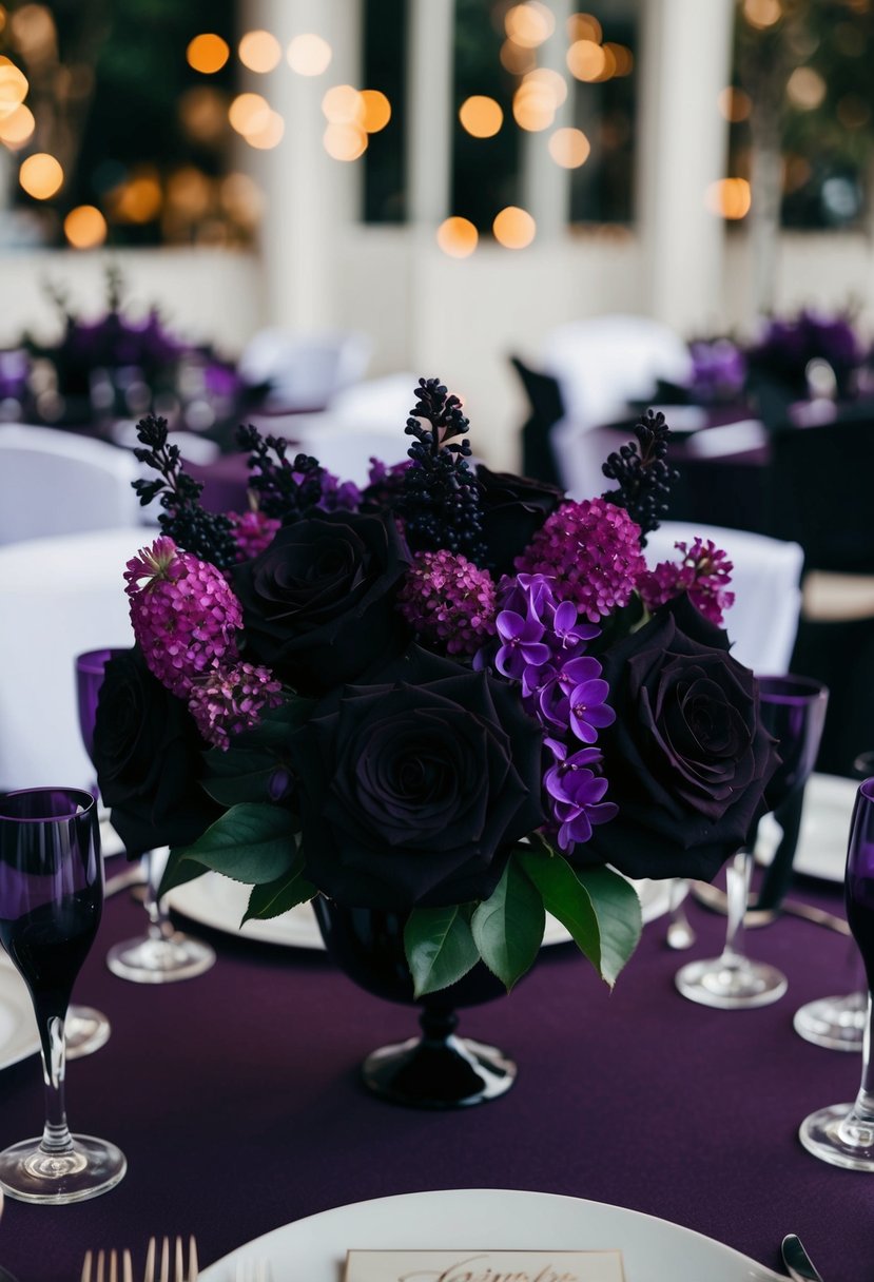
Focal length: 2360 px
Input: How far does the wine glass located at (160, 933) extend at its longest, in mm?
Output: 202 mm.
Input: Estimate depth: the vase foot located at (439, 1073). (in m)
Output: 1.260 m.
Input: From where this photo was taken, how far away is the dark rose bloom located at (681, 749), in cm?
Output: 111.8 cm.
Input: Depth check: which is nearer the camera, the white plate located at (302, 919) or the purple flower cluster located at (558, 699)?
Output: The purple flower cluster.
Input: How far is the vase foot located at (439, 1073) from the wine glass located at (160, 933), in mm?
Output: 236 mm.
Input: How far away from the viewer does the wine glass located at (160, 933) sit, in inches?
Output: 55.8 in.
